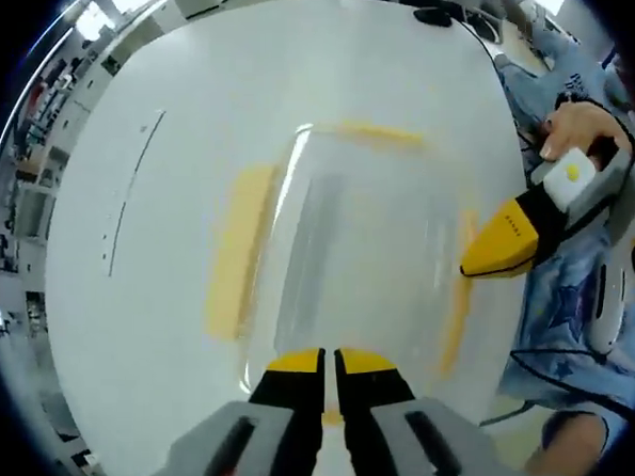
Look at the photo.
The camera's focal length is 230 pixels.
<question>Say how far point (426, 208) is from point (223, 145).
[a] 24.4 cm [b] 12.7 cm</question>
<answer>[a] 24.4 cm</answer>
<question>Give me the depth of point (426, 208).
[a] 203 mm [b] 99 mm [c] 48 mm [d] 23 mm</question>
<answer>[a] 203 mm</answer>
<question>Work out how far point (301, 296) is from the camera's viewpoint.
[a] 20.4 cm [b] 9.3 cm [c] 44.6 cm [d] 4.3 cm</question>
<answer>[a] 20.4 cm</answer>
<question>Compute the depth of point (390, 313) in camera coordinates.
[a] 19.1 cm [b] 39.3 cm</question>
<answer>[a] 19.1 cm</answer>
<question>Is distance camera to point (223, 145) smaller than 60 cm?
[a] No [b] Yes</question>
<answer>[b] Yes</answer>
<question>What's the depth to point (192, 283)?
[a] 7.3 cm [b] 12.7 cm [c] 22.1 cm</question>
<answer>[c] 22.1 cm</answer>
